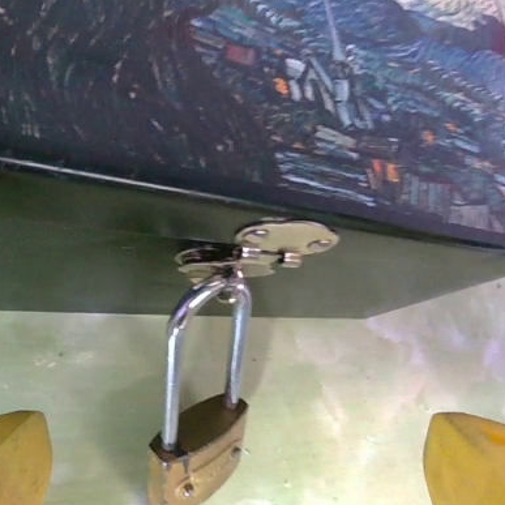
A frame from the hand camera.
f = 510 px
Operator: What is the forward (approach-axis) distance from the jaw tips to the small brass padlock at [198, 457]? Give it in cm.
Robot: Roughly 1.9 cm.
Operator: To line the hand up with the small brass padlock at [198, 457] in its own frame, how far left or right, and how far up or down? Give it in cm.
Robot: Left: 1.0 cm; down: 3.8 cm.
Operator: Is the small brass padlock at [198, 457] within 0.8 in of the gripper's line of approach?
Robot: Nope.
